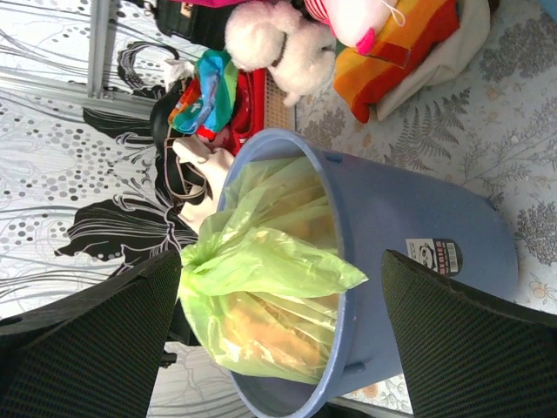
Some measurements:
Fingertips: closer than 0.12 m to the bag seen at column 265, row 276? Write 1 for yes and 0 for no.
1
